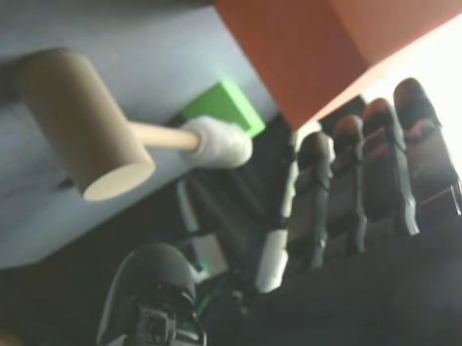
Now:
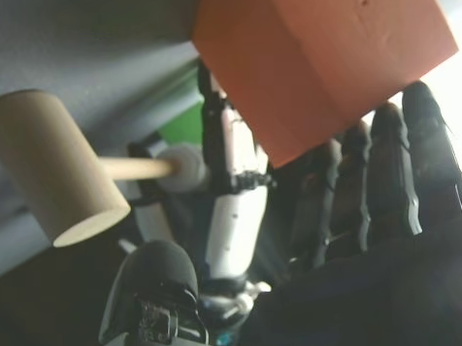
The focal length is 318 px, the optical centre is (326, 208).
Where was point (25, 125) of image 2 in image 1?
[57, 81]
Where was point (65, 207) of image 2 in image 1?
[94, 159]
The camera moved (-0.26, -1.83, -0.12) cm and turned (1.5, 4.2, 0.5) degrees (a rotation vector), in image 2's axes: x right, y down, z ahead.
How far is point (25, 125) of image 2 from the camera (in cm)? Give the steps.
In image 1: (57, 81)
Lens distortion: too large to triangulate
Depth ≈ 14.6 cm
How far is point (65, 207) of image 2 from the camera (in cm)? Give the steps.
In image 1: (94, 159)
Lens distortion: small
With the camera's turn undone = (94, 159) rotated by (-1.5, -4.2, -0.5) degrees = (57, 167)
Disparity in y = 167 − 207 = -40 px
Pixels from centre = 167 − 208 = -41 px
Depth = (focal length × move down − pixels from centre × move ahead) / disparity = (318 × (-1.83) − (-41) × (-0.12)) / (-40) = (-581.94 − 4.92) / (-40) = -586.86 / (-40) = 14.7 cm
